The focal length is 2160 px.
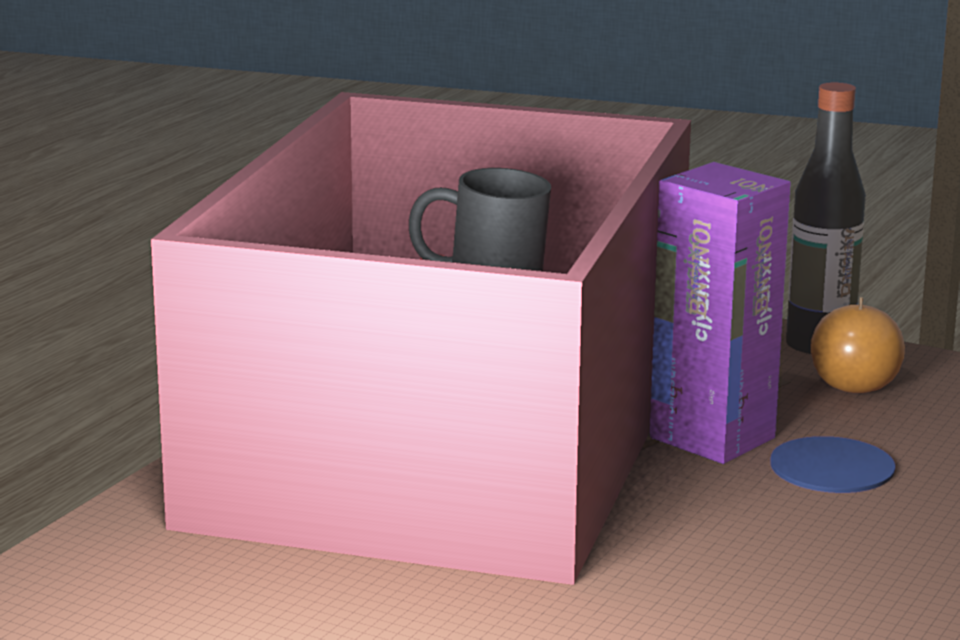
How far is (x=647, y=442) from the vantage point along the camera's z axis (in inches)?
66.81

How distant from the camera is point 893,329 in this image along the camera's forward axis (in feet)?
5.801

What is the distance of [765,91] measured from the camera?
5.306 m

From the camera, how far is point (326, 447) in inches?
58.69

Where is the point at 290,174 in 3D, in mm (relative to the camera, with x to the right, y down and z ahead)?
(-148, -114, 1692)

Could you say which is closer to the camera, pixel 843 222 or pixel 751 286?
pixel 751 286

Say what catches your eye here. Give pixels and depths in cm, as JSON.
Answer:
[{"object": "mug", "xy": [491, 219], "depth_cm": 159.1}, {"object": "box", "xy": [718, 310], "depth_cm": 162.2}]

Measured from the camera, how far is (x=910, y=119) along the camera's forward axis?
17.152 feet

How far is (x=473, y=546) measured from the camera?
1487 mm

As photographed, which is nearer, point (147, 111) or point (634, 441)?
point (634, 441)

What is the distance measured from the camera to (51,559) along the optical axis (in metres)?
1.507

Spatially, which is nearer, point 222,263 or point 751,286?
point 222,263

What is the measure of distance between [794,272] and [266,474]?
1.867 feet

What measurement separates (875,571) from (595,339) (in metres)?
0.256

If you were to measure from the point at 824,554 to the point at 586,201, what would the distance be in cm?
40.8

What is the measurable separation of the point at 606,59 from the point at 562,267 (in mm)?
3633

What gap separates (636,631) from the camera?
55.81 inches

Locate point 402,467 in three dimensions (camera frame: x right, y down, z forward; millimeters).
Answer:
(-53, 101, 1480)
